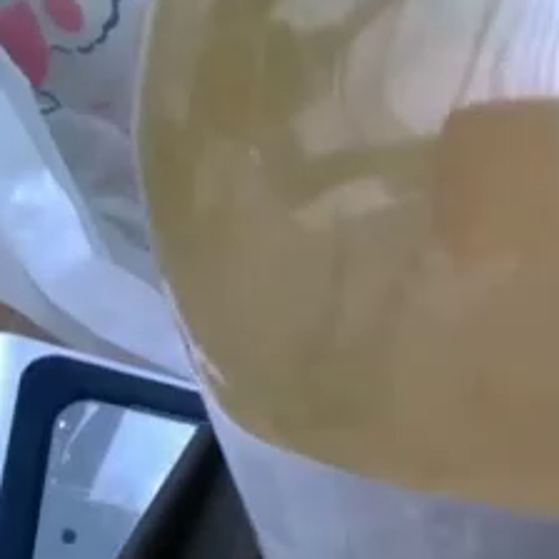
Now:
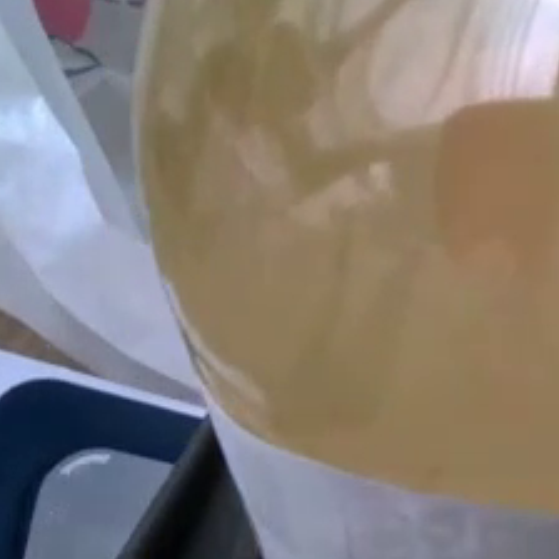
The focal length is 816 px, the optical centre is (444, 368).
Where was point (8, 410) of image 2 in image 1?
[32, 376]
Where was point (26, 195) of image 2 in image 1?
[39, 236]
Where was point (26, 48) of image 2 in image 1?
[37, 137]
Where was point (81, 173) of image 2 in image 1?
[75, 221]
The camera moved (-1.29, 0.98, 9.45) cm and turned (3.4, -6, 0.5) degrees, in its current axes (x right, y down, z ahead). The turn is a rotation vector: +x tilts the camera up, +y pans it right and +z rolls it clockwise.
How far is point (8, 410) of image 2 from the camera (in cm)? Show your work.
Same point in image 1: (32, 376)
Lens distortion: small
Corrected for the turn = (32, 376) rotated by (-3.4, 6, -0.5) degrees = (134, 426)
Shift in x = 134 - 8 = 126 px
Pixels from centre = 134 - 444 = -310 px
Depth = (focal length * move right - pixels from centre * move ahead) / shift = (816 * (-1.29) - (-310) * 9.45) / 126 = (-1052.64 - (-2929.5)) / 126 = 1876.86 / 126 = 14.9 cm
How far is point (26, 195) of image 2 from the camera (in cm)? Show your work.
Same point in image 1: (39, 236)
Lens distortion: small
Corrected for the turn = (39, 236) rotated by (-3.4, 6, -0.5) degrees = (142, 293)
Shift in x = 142 - 26 = 116 px
Pixels from centre = 142 - 444 = -302 px
Depth = (focal length * move right - pixels from centre * move ahead) / shift = (816 * (-1.29) - (-302) * 9.45) / 116 = (-1052.64 - (-2853.9)) / 116 = 1801.26 / 116 = 15.5 cm
